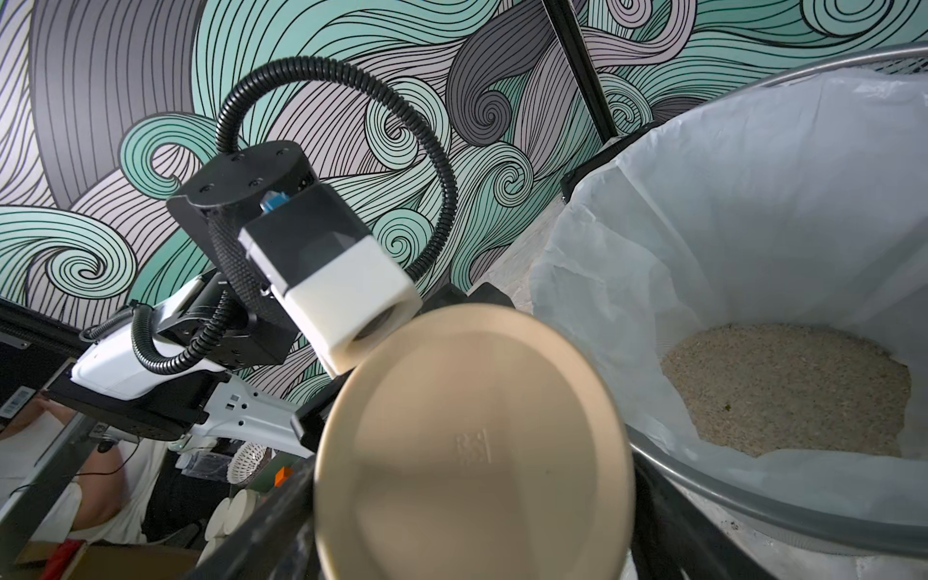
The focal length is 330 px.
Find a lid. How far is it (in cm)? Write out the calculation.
Location: (475, 457)
Endpoints: (321, 442), (627, 442)
Apparent span = 627 - 321 = 306 px
True span ≈ 7.5 cm
Depth = focal length · true span / apparent span = 330 · 7.5 / 306 = 8.1 cm
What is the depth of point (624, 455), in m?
0.078
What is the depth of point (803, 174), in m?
0.246
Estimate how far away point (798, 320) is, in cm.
35.3
